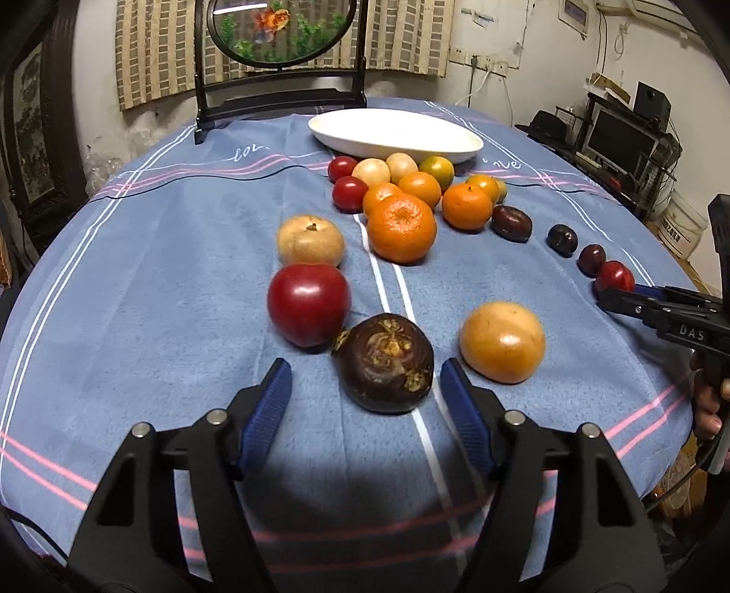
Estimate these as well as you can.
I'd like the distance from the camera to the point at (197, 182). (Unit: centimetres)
26.5 cm

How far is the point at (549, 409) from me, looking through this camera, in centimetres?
10.6 cm

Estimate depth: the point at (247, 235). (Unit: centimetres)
20.3 cm

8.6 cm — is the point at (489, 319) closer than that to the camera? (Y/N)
N

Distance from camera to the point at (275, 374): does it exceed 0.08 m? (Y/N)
Y

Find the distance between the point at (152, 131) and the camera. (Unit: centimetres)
87.4 cm

